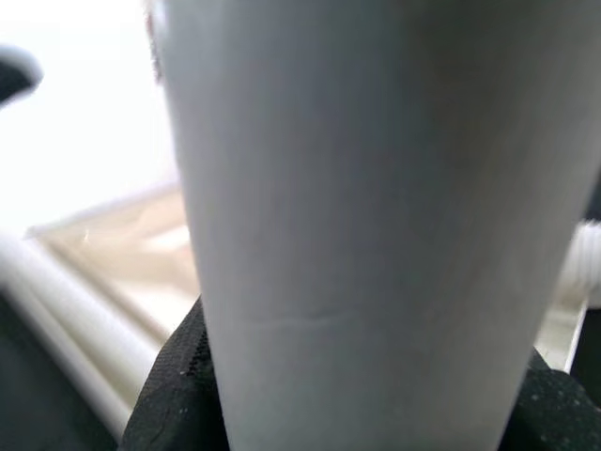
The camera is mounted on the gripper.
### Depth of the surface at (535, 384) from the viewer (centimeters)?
6.4 cm

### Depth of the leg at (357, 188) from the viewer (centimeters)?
5.0 cm

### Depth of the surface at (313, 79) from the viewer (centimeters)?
4.7 cm

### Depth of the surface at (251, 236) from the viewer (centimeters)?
5.6 cm

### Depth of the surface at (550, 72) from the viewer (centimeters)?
4.6 cm

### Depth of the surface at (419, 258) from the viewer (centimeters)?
5.2 cm

